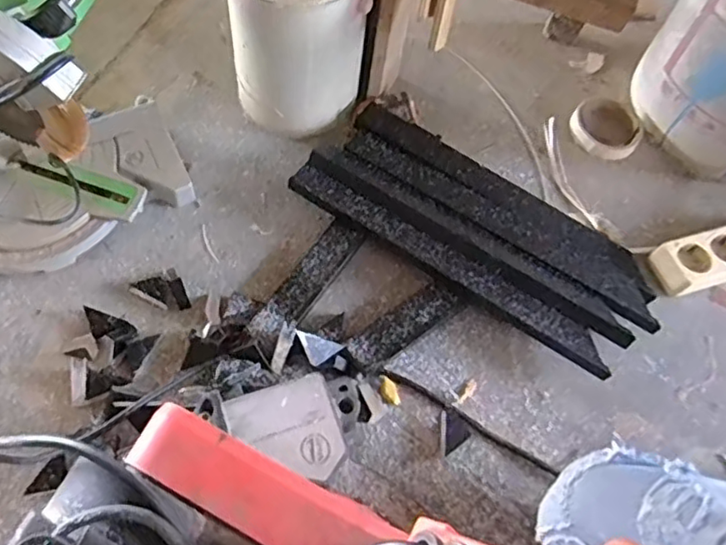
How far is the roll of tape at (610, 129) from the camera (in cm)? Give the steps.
Edge pixels: (569, 130), (642, 130)
Real span ≈ 10.3 cm
Apparent span = 642 − 569 = 73 px
Focal length ≈ 620 px
Distance from the camera = focal length × real span ÷ apparent span = 620 × 10.3 ÷ 73 = 87.5 cm
